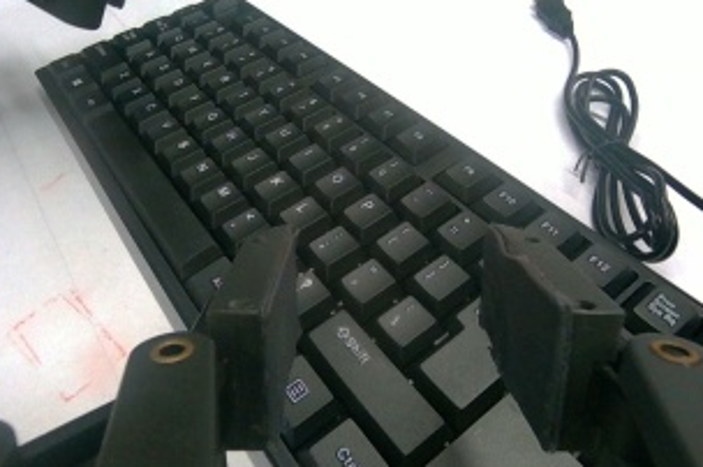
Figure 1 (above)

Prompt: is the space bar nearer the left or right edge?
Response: Left

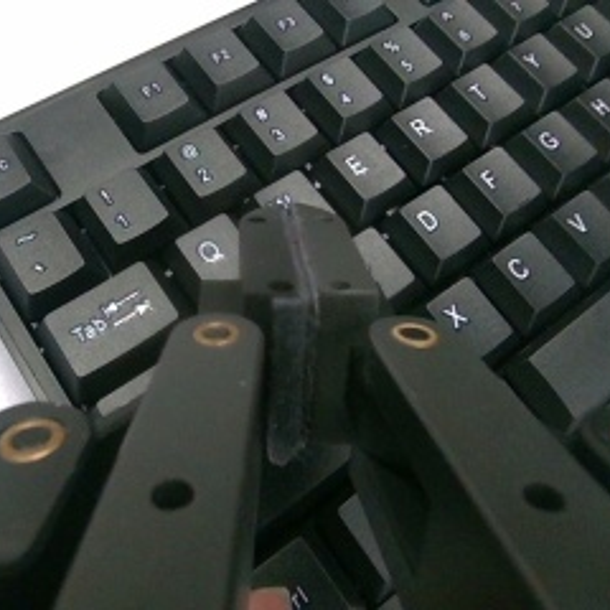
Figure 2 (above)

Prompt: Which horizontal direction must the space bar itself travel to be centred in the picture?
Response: Left

